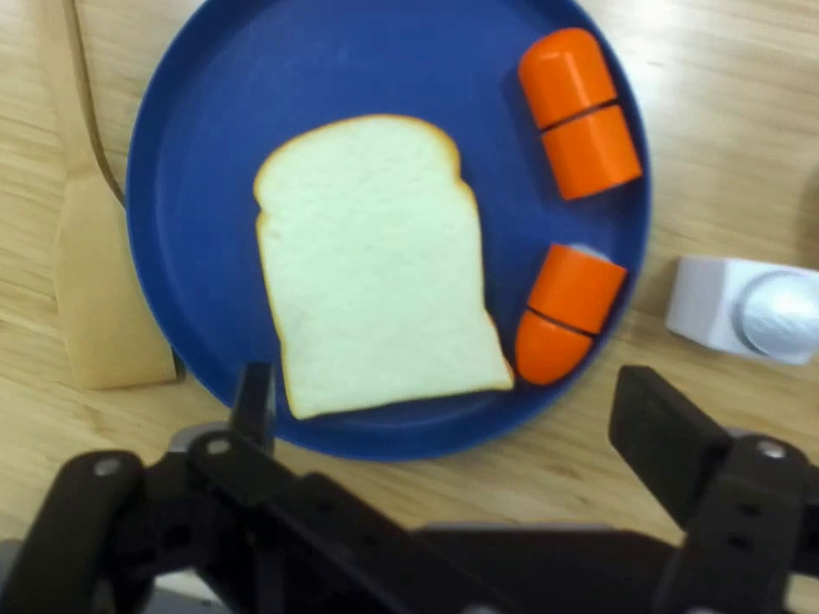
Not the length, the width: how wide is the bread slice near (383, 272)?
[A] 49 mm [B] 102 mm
[B]
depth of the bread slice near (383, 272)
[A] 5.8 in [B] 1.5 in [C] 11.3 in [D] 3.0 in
[C]
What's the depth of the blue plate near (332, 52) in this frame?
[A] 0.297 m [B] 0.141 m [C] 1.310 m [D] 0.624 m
[A]
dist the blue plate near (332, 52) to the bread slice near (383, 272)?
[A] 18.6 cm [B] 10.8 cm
[B]
